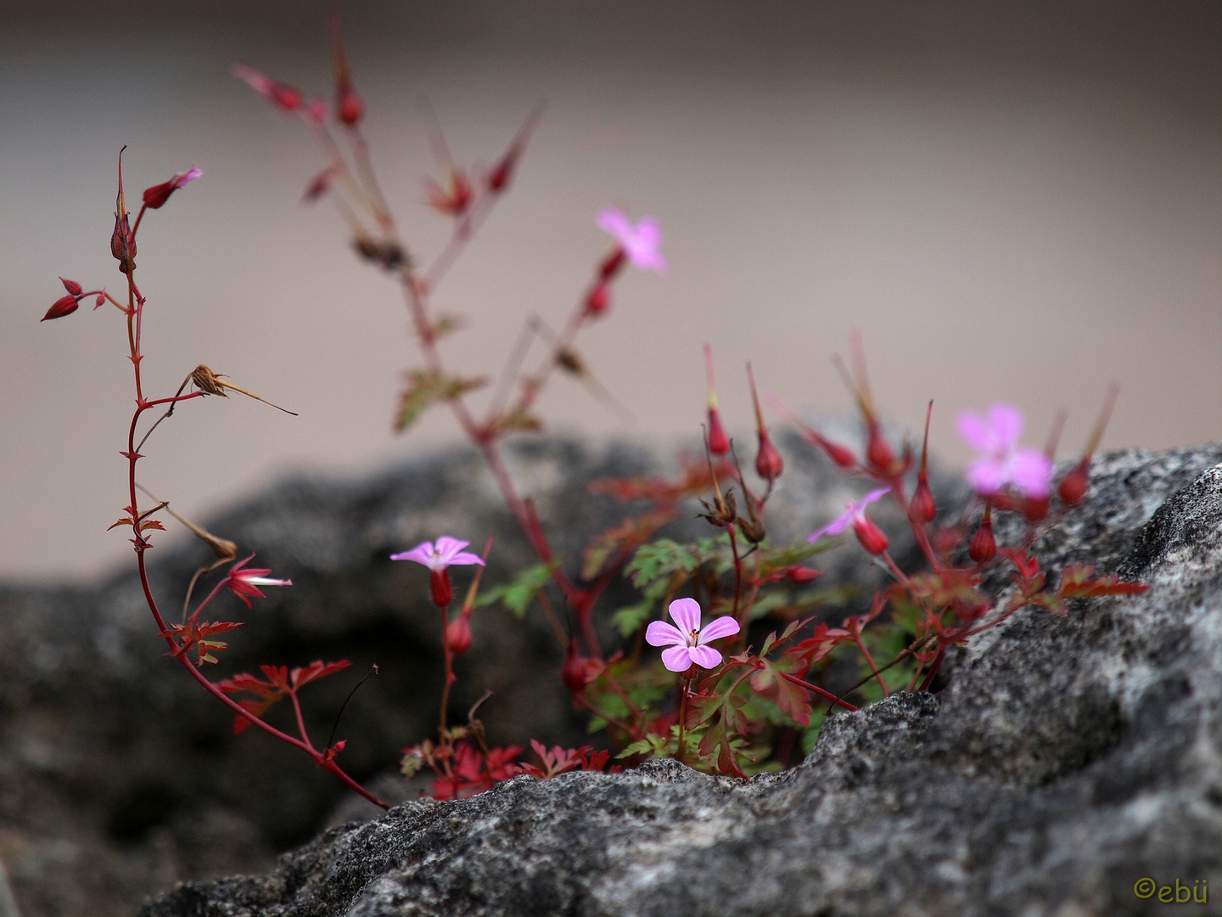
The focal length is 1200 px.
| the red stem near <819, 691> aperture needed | 0.1 cm |
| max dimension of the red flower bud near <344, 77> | 2.2 cm |
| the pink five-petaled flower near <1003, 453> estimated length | 1.4 cm |
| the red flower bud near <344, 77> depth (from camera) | 23.1 cm |
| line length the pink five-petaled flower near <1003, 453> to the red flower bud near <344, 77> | 15.0 cm |
